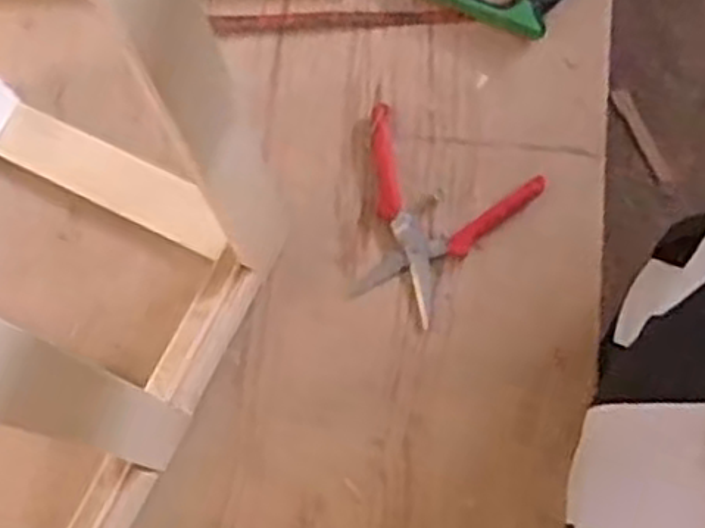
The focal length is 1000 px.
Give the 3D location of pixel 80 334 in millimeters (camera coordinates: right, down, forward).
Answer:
(-220, 57, 831)

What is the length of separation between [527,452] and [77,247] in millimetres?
410

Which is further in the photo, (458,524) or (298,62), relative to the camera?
(298,62)

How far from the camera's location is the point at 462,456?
2.579 ft

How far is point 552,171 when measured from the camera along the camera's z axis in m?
0.838

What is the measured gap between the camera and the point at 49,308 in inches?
32.55

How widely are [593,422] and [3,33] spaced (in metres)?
0.611

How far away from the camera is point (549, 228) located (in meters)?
0.834

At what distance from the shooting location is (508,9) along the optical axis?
0.854 metres

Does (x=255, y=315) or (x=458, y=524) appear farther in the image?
(x=255, y=315)

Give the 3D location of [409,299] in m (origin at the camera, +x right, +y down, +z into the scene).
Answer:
(0.048, 0.029, 0.819)

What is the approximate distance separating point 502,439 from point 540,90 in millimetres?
300

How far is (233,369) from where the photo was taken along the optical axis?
33.40 inches

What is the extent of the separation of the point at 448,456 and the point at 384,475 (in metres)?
0.052

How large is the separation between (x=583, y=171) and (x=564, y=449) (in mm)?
233

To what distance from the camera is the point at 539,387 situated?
2.639 ft

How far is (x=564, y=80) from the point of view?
0.855 metres

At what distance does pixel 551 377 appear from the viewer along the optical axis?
80.8cm

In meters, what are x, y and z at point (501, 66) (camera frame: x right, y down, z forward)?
(0.130, -0.173, 0.860)

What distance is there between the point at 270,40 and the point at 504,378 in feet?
1.187
